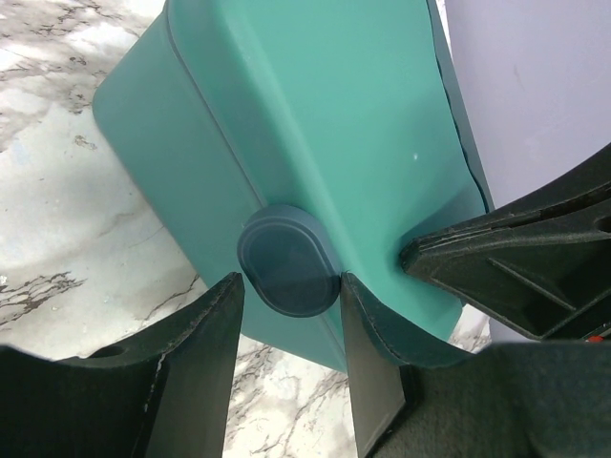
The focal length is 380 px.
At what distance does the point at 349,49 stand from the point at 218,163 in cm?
7.4

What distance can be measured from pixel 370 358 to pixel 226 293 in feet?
0.186

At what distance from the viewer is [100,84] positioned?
213mm

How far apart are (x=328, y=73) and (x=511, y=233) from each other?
102 millimetres

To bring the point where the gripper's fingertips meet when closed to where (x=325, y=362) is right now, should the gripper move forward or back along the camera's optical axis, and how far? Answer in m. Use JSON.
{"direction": "forward", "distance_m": 0.071}

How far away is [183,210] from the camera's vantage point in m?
0.220

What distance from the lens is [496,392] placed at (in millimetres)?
35

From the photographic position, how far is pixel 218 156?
16.1 centimetres

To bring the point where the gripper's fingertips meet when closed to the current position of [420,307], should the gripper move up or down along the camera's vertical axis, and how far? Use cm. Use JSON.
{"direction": "down", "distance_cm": 1.9}

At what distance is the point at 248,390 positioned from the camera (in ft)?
0.989

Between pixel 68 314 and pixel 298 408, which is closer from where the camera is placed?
pixel 68 314

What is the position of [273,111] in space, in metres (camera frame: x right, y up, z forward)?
(-0.013, 0.044, 0.133)

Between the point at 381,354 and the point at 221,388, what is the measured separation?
0.194ft

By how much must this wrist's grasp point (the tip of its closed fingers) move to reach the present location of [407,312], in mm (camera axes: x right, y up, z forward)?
(55, -20, 34)

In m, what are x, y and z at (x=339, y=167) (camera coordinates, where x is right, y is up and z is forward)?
(0.012, 0.027, 0.152)

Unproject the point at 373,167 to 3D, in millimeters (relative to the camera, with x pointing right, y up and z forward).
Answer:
(29, 30, 167)

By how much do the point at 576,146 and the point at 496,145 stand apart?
105 mm

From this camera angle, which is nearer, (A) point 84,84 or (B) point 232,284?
(B) point 232,284

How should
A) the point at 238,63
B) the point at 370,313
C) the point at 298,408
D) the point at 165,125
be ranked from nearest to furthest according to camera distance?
1. the point at 370,313
2. the point at 238,63
3. the point at 165,125
4. the point at 298,408

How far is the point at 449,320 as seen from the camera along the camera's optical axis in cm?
21.3

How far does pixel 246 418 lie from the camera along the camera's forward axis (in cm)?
30.0

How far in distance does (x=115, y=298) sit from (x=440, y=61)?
9.49 inches

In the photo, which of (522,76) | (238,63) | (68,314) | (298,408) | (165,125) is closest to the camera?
(238,63)

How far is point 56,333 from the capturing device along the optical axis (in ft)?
0.694

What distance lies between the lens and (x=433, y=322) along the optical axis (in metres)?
0.200

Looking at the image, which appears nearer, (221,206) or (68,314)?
(221,206)

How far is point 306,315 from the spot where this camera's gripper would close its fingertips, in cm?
1.8
